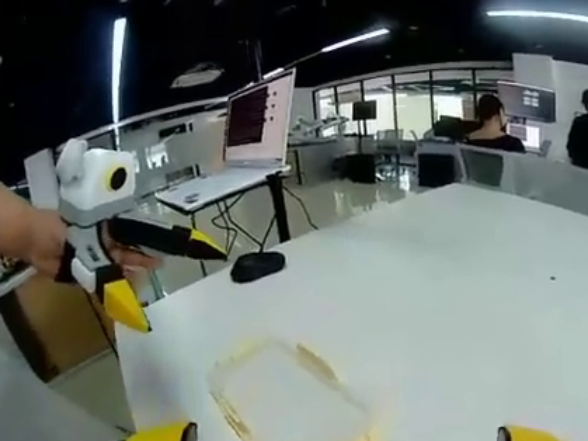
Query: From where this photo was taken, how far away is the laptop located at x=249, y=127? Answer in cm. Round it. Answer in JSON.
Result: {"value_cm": 78}
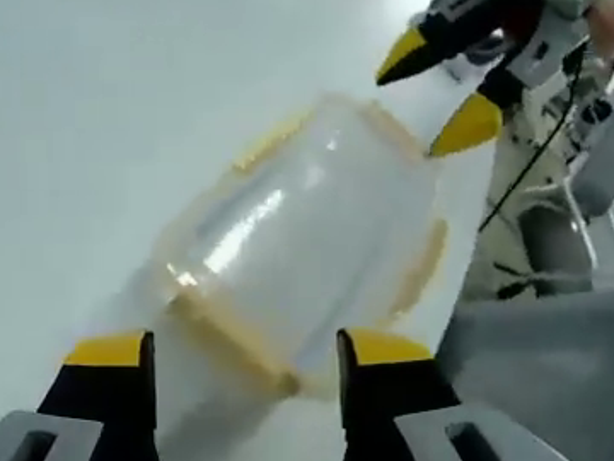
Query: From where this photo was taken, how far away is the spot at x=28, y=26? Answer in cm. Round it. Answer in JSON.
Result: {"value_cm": 19}
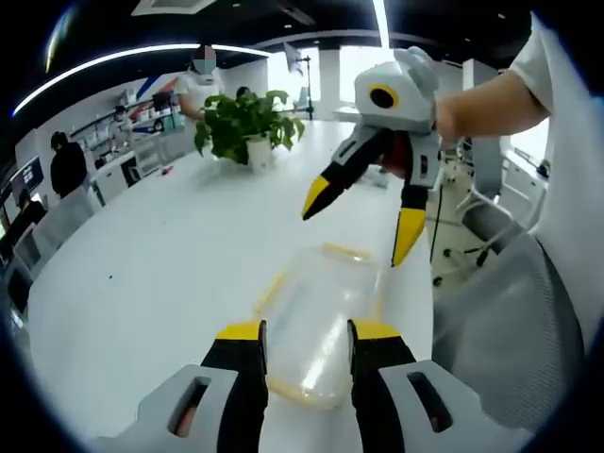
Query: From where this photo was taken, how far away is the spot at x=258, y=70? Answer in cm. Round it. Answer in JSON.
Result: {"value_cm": 444}
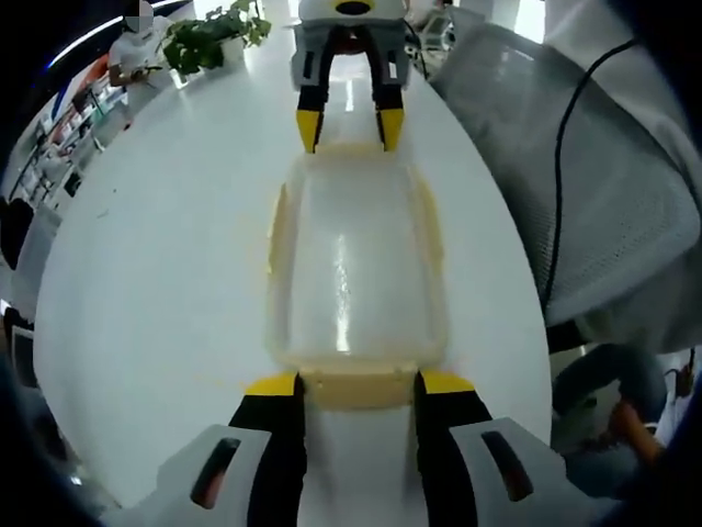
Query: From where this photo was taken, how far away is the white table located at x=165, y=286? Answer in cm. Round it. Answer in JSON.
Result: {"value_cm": 15}
